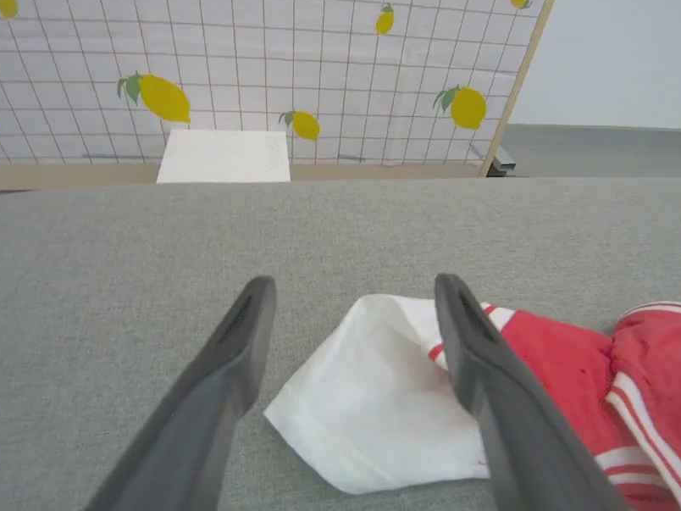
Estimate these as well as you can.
Question: Which of the lemon-patterned grid panel at (x=179, y=62) and the white sleeve at (x=373, y=393) is the camera farther from?
Answer: lemon-patterned grid panel

Question: How far back from the lens is point (x=40, y=223) (centimeters)?
Answer: 29.2

Question: For this image, determine the depth of point (x=556, y=265). Report lengths in centimeters.
Answer: 29.4

Question: Estimate the real-world distance between the lemon-patterned grid panel at (x=179, y=62) and point (x=453, y=176). Report lengths in centimeters.
Answer: 62.3

